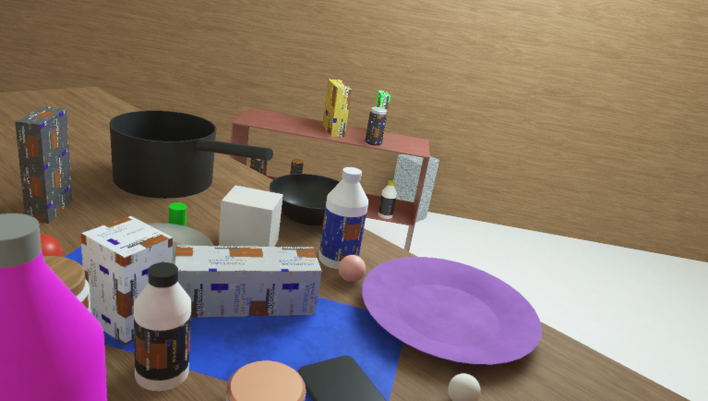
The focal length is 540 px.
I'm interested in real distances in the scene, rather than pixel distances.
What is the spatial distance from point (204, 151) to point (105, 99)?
0.69 meters

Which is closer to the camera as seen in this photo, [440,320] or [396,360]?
[396,360]

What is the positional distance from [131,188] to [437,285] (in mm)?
597

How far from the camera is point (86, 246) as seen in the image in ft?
2.10

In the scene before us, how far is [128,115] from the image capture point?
110.7 cm

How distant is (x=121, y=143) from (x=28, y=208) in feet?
0.65

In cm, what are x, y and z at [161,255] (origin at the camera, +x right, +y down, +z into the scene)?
(-23.4, 6.7, 65.6)

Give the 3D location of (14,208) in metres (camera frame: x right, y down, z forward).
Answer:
(-0.576, 0.013, 0.915)

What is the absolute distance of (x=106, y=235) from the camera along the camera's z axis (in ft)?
2.11

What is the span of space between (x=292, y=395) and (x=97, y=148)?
87.8cm

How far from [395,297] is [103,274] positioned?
16.28 inches

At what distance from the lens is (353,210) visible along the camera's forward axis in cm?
85.2

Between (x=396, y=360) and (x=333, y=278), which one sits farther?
(x=333, y=278)

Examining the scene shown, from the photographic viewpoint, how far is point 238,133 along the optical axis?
90.62 inches

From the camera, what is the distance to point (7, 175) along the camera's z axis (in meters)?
1.02

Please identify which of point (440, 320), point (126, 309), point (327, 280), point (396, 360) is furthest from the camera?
point (327, 280)

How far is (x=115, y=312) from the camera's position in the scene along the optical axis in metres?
0.65

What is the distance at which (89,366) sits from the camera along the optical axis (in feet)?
1.00

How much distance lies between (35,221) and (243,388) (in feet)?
1.13

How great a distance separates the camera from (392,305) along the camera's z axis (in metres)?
0.81

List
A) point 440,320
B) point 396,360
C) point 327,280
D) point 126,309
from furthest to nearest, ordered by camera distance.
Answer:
1. point 327,280
2. point 440,320
3. point 396,360
4. point 126,309

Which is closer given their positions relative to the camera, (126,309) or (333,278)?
(126,309)

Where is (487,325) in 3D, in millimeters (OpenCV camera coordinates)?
(198, 185, 803)
